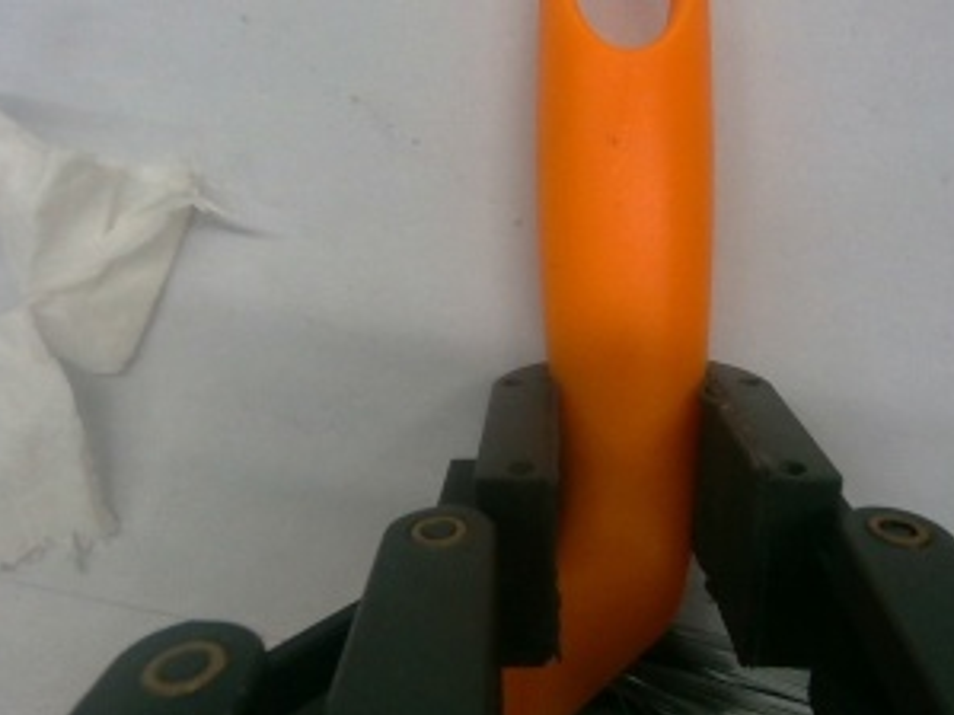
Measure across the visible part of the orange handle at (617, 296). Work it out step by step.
Actual size ≈ 8.1 cm
Opposite edges: (596, 692), (631, 42)
Apparent size = √((631 - 596)² + (692 - 42)²) = 651 px
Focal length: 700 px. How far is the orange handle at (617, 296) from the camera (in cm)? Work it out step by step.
Distance from the camera = focal length × actual size / apparent size = 700 × 8.1 / 651 = 8.7 cm
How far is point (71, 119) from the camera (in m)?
0.109
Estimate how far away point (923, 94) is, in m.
0.109
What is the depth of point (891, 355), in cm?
11.0
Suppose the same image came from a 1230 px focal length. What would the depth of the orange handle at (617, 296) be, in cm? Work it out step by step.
Distance from the camera = focal length × actual size / apparent size = 1230 × 8.1 / 651 = 15.3 cm
